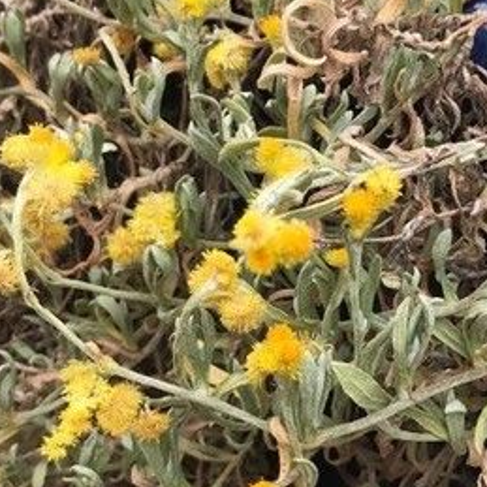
How far does the yellow flower cluster at (x=98, y=412) lie from the point of view of this shot?
63.3cm

